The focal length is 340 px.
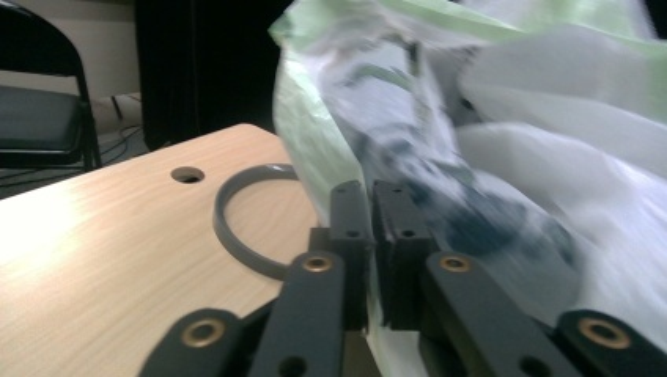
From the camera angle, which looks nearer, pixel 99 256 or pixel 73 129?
pixel 99 256

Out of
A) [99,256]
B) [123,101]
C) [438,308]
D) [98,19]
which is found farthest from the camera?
[123,101]

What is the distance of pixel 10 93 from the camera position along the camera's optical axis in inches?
40.29

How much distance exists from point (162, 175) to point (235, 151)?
15.0 cm

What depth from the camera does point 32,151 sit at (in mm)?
866

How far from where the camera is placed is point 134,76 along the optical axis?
157.1 cm

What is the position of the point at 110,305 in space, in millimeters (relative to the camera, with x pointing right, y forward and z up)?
(-214, 324, -112)

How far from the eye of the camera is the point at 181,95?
4.936 feet

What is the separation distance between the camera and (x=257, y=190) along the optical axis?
0.552 metres

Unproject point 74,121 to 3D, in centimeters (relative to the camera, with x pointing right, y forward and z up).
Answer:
(-76.4, 99.7, 19.7)

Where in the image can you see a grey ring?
(238, 228)

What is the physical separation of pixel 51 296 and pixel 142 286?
0.075 meters

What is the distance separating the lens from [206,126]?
5.493 ft

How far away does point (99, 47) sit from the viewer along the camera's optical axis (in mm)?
1389

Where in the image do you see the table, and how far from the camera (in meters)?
[101,259], 0.363 meters

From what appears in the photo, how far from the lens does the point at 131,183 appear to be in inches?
19.00

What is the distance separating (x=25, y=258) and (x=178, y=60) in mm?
1275

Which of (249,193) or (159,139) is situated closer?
(249,193)

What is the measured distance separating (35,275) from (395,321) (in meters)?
0.396
